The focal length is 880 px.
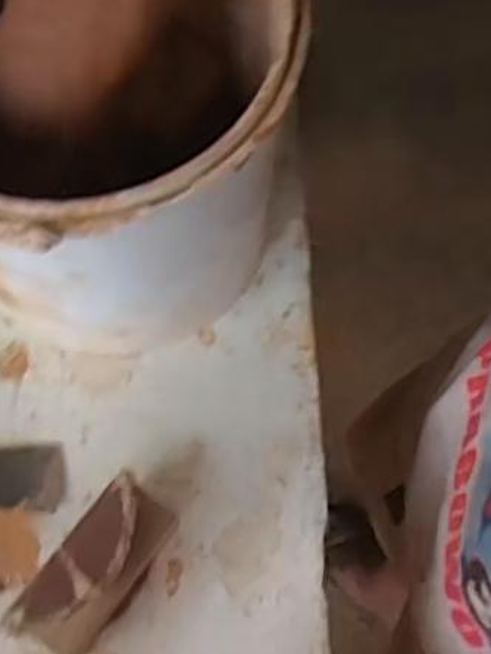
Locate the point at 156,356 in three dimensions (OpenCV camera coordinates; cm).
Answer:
(-4.9, 1.5, 48.3)

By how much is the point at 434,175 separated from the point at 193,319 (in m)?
1.053

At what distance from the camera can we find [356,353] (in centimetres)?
146.0

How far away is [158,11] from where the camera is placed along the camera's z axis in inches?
12.76

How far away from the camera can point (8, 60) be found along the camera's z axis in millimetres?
331

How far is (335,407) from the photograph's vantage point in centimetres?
146.0

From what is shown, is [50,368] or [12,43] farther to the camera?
[50,368]

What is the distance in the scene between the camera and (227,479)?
1.537ft

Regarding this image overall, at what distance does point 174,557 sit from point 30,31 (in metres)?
0.267

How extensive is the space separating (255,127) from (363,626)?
3.468 ft

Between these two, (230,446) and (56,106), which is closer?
(56,106)

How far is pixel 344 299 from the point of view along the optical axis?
1.465 metres

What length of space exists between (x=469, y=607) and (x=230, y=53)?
0.299 meters

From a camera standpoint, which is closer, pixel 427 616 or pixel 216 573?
pixel 216 573

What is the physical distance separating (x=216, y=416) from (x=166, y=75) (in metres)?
0.180

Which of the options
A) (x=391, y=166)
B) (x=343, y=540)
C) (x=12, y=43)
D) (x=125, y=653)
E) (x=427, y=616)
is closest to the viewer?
(x=12, y=43)

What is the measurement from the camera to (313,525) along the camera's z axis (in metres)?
0.467

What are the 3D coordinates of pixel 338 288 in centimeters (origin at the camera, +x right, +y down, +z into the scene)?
(15.1, -6.5, 146.3)

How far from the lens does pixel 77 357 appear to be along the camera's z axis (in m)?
0.479

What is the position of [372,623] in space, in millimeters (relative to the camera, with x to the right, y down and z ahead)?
(170, 401, 1248)

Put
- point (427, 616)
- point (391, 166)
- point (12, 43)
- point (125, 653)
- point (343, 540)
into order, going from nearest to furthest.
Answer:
1. point (12, 43)
2. point (125, 653)
3. point (427, 616)
4. point (343, 540)
5. point (391, 166)

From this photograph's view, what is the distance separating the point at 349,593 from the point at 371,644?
0.071 metres

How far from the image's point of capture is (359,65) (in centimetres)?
136.9
